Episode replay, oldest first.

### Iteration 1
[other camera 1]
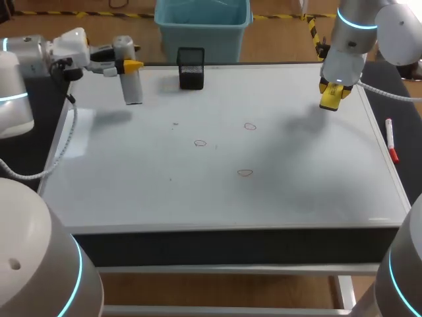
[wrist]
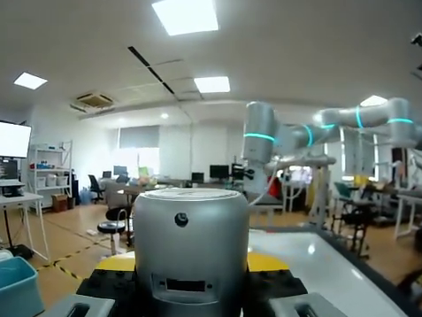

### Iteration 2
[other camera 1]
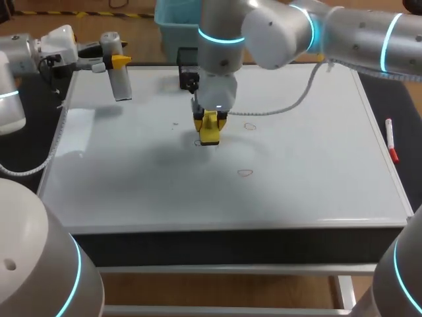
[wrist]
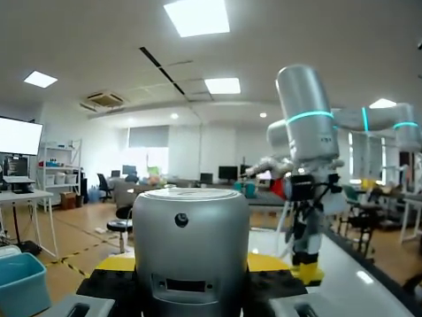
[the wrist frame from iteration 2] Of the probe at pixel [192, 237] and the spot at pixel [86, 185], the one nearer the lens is the probe at pixel [192, 237].
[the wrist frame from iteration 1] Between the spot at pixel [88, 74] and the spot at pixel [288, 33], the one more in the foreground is the spot at pixel [288, 33].
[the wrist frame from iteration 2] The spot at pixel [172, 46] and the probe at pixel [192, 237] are 2.64 m apart.
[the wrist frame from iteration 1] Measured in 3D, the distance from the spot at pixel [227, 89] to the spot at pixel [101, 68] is 2.36 m.
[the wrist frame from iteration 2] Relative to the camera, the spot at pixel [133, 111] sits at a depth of 4.40 m.
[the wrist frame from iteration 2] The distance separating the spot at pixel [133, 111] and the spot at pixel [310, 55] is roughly 4.12 m.
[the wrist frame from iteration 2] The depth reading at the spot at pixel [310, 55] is 2.06 m.
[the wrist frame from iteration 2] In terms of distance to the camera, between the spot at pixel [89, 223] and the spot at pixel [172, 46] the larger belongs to the spot at pixel [89, 223].
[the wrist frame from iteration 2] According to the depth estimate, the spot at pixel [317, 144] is 0.27 m from the camera.
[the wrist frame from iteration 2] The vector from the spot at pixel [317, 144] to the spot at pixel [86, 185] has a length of 5.40 m.
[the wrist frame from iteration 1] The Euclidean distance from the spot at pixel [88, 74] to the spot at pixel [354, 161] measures 5.94 m.
